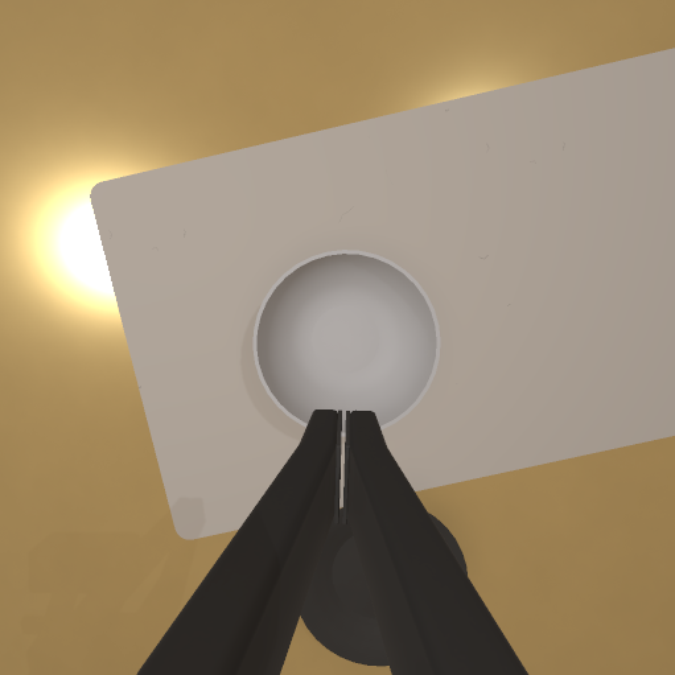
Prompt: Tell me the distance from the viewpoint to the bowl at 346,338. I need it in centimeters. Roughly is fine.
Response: around 40 centimeters

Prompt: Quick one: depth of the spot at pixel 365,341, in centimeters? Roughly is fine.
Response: around 40 centimeters

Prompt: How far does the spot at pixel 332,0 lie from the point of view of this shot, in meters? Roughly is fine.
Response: around 0.37 meters

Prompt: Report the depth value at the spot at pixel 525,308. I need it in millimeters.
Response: around 397 millimeters

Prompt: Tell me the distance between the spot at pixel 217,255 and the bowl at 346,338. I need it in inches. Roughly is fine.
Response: around 5 inches

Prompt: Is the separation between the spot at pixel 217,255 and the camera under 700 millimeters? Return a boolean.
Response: true

